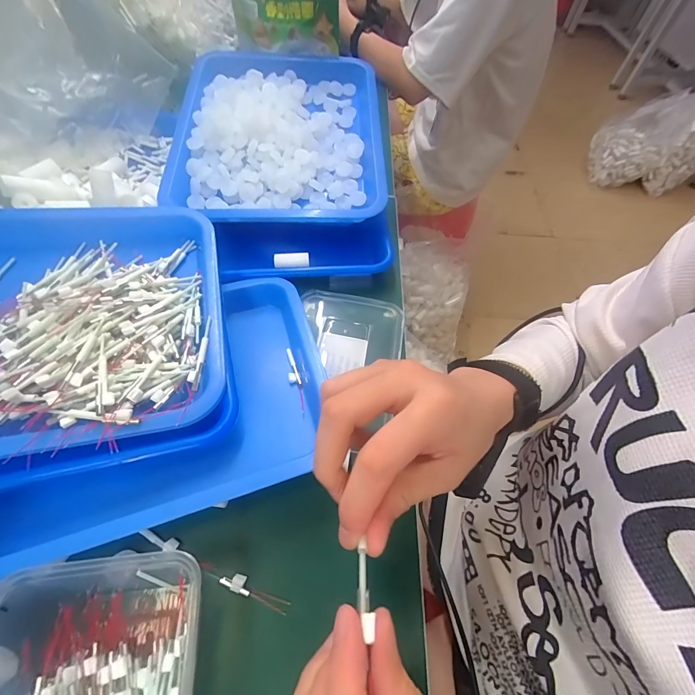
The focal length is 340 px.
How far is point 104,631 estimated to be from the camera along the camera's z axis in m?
0.221

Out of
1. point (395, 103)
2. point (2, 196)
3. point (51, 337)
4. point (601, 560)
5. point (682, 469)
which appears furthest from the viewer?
point (395, 103)

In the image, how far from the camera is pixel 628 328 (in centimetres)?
25.1

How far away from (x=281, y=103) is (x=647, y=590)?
0.584m

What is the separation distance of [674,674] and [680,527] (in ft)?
0.217

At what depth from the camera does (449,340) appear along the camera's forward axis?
1094 millimetres

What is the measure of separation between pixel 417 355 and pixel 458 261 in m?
0.420

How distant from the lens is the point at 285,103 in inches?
17.87

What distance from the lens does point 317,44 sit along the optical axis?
0.512m

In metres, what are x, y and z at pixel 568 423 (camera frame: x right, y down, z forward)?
(0.178, 0.062, 0.274)

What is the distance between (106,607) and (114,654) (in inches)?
1.12

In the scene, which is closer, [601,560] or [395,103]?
[601,560]

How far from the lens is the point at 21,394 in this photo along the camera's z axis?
232 millimetres

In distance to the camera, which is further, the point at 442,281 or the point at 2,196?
the point at 442,281

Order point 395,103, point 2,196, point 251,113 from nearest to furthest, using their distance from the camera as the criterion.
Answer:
point 2,196 < point 251,113 < point 395,103

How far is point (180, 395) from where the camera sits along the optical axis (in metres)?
0.258

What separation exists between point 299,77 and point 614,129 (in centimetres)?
208.2

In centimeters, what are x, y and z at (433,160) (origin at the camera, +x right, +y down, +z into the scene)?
(22.8, -49.6, 89.7)

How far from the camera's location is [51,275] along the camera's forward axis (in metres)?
0.291

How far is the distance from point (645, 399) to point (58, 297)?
1.344 feet

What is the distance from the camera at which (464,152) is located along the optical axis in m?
0.891

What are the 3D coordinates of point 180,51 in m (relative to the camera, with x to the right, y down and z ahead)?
(-0.333, -0.589, 0.676)

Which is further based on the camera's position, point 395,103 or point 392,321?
point 395,103
